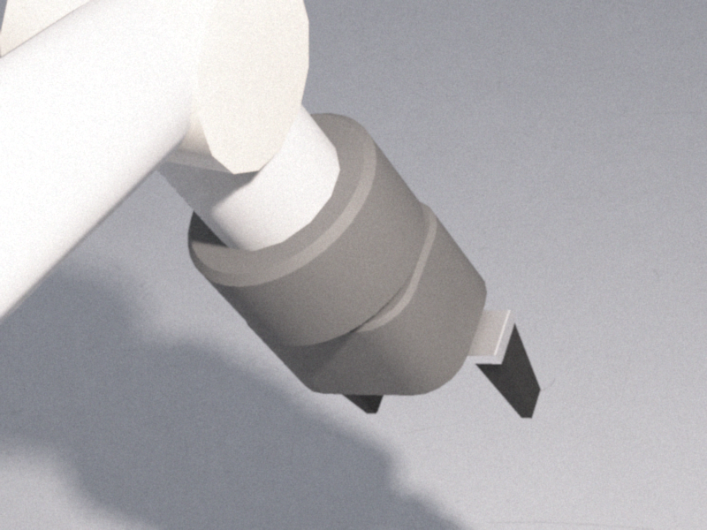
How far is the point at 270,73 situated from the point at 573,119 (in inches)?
33.00

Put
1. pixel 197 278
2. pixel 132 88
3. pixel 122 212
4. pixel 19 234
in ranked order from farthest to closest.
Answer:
pixel 122 212, pixel 197 278, pixel 132 88, pixel 19 234

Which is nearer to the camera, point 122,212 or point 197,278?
point 197,278

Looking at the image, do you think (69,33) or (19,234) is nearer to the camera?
(19,234)

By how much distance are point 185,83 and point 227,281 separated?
0.313 ft

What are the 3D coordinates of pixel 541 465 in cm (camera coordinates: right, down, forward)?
(11.3, 12.0, 93.0)

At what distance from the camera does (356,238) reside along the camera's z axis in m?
0.50

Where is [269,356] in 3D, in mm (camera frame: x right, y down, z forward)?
(-57, 62, 1047)

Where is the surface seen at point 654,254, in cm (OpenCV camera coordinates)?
(21.5, -0.7, 110.5)

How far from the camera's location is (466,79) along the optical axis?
53.56 inches

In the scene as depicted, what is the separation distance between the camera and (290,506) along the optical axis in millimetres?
920

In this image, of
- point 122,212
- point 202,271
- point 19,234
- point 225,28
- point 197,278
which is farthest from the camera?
point 122,212

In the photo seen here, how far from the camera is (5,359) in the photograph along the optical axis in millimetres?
1073

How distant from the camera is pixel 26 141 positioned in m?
0.36

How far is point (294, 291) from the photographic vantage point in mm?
507

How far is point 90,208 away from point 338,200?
14.0 cm

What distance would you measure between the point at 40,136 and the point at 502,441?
0.63 m

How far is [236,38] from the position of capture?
0.45 meters

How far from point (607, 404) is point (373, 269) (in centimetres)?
49.1

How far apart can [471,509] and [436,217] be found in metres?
0.40

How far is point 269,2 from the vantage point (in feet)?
1.52

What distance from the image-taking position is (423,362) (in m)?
0.54
